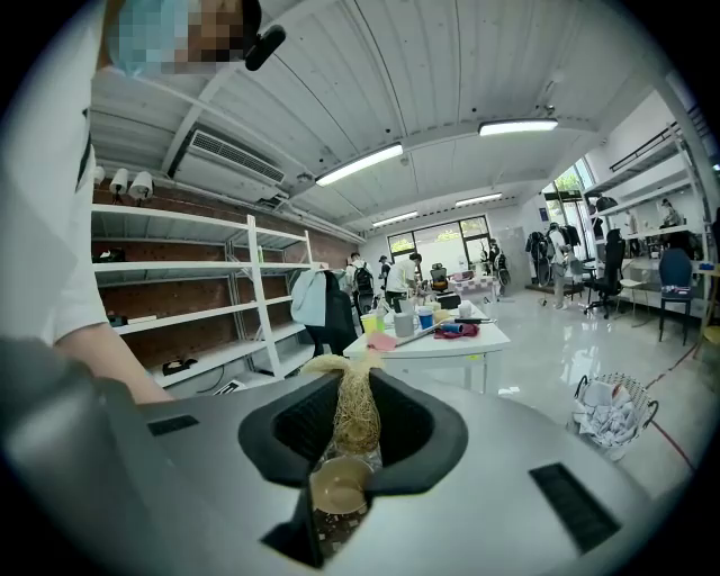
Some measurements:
Q: Depth of the surface at [402, 169] from the viewer? Answer in a sentence.
A: The camera is 8.7 feet from the surface at [402, 169].
Q: Is the distance from the camera to the surface at [444, 375] smaller than the distance from the camera to the surface at [212, 286]? (yes/no)
A: yes
Q: Find the real distance, not the image one, between the surface at [228, 190] and the surface at [212, 286]. Tell me briefly.
A: Just about 4.3 feet.
Q: Estimate how far from the lens the surface at [415, 249] is. Answer in a sentence.
A: It's 16.5 feet away.
